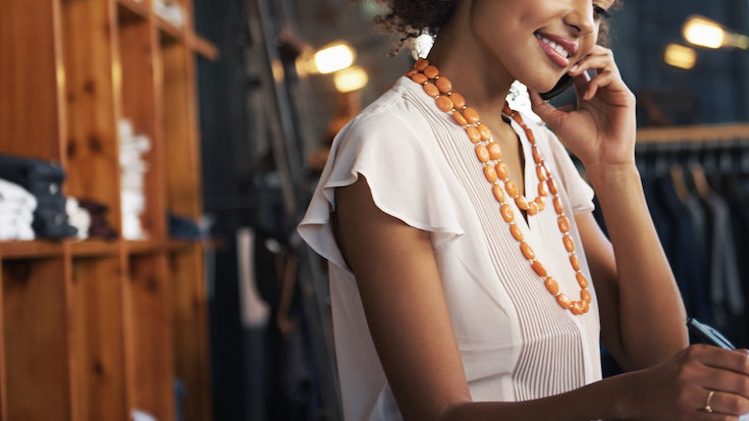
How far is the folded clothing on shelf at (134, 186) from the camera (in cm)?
306.4
